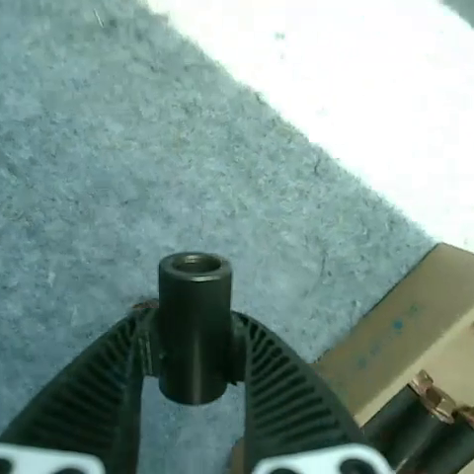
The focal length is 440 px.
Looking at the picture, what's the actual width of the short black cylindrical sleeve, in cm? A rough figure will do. 2 cm
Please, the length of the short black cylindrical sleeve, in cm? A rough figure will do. 4 cm
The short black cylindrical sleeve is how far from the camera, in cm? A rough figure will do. 11 cm
